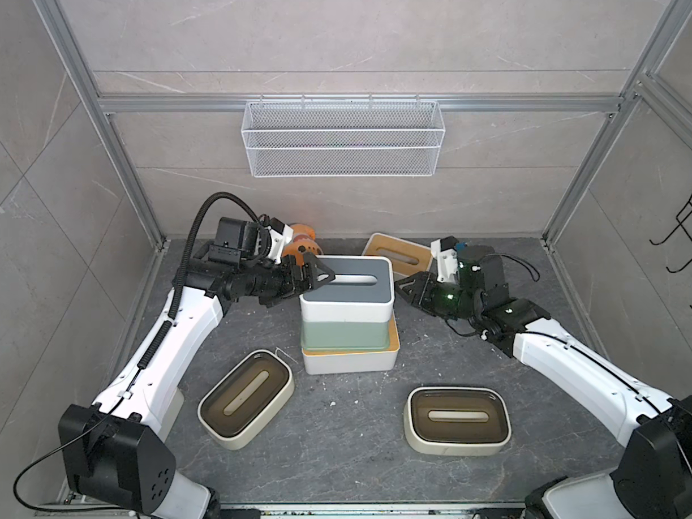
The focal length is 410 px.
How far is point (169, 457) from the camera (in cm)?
46.6
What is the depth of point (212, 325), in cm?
54.2
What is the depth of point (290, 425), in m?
0.879
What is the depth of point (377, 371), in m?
0.958
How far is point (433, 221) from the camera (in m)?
1.251
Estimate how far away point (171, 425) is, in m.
0.870
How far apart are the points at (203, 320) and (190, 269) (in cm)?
8.4
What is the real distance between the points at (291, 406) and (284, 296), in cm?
32.8
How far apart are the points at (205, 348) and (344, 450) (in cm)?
40.8
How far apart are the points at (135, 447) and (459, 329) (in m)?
0.808
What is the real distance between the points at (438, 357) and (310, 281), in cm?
45.9
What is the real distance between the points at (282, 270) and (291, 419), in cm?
37.0
